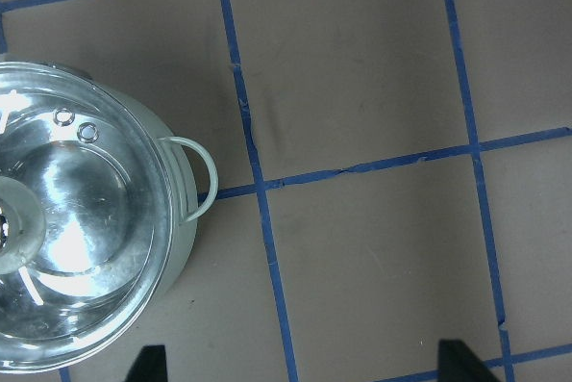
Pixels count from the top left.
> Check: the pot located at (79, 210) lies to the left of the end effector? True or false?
True
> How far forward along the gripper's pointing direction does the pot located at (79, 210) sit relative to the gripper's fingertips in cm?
About 26.4 centimetres
